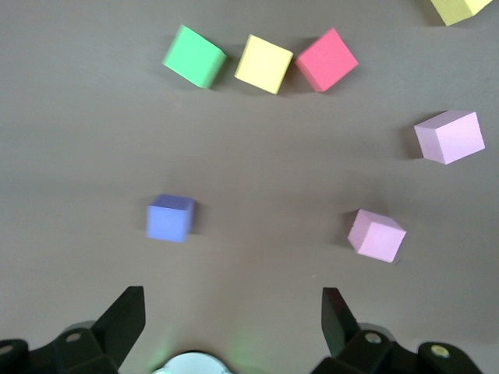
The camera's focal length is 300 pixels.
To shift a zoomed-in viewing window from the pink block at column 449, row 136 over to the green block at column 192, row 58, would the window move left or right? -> left
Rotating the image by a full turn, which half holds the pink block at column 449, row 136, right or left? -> right
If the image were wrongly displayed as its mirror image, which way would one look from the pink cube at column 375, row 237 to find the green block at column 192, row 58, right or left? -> right
